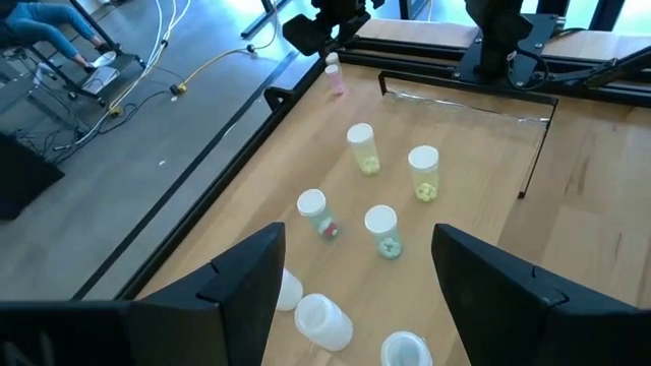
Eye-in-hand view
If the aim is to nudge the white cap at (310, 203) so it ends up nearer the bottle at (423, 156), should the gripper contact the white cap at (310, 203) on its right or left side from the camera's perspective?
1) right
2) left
2)

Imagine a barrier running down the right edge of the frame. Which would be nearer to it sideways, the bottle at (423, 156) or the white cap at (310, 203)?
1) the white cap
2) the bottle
2)

